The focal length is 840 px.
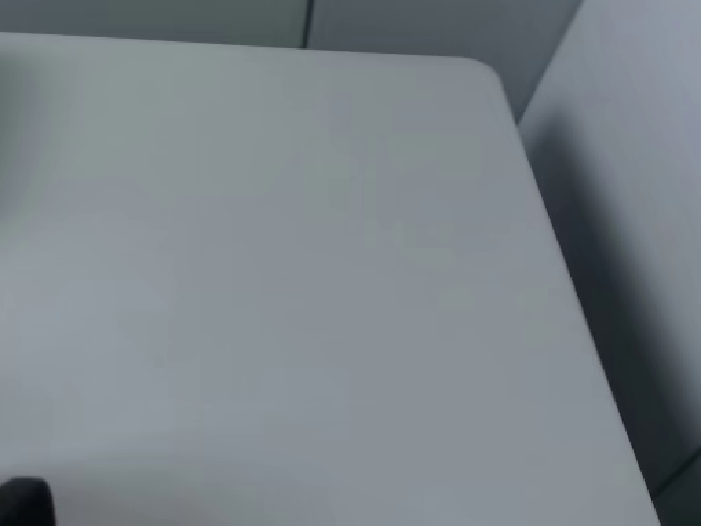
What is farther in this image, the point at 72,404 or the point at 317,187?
the point at 317,187

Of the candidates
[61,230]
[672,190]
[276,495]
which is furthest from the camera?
[672,190]

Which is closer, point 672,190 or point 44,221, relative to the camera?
point 44,221

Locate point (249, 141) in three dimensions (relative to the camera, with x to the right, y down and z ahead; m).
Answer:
(-0.073, -0.088, 0.609)

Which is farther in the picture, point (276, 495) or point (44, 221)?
point (44, 221)

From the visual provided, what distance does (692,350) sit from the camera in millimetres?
595

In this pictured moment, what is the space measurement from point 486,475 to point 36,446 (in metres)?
0.240

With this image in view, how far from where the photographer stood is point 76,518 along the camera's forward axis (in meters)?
0.410

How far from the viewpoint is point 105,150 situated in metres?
0.580

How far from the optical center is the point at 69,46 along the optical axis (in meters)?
0.647

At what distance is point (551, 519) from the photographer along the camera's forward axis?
1.485 feet

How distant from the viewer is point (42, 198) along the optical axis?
0.542 metres

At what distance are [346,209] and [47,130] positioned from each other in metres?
0.212

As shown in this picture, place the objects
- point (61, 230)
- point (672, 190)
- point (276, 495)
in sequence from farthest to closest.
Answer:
point (672, 190)
point (61, 230)
point (276, 495)

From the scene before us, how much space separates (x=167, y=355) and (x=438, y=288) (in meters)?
0.180

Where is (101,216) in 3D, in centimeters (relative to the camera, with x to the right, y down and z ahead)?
(-15.9, -2.9, 54.0)

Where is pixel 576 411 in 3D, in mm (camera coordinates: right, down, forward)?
(136, 89, 503)

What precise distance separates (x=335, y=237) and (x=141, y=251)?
0.414 feet

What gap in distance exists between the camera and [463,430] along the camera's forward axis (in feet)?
1.574

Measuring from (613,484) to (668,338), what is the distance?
7.14 inches

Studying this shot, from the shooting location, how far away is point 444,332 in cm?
52.4

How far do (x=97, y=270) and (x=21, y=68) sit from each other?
20.2cm

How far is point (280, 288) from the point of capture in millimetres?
525
